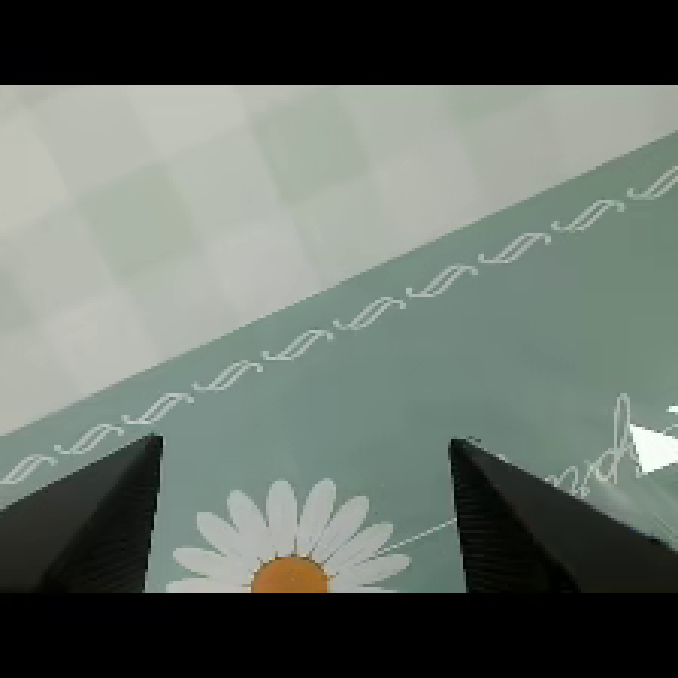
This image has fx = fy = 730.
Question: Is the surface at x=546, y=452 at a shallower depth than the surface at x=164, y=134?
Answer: No

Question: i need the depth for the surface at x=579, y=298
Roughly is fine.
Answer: In camera coordinates, the surface at x=579, y=298 has a depth of 33 cm.

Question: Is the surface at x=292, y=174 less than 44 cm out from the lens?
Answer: Yes

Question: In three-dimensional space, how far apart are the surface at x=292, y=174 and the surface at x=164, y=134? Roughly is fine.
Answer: A straight line from the surface at x=292, y=174 to the surface at x=164, y=134 would be 5 cm long.

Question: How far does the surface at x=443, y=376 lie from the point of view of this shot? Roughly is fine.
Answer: The surface at x=443, y=376 appears at a camera distance of 33 cm.

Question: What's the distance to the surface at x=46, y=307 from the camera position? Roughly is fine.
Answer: From where the picture was taken, the surface at x=46, y=307 is about 31 cm away.

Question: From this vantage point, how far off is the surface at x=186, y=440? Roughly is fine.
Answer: The surface at x=186, y=440 has a depth from the camera of 33 cm.

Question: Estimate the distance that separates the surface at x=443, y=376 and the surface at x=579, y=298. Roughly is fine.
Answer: The segment joining the surface at x=443, y=376 and the surface at x=579, y=298 has a length of 7 cm.

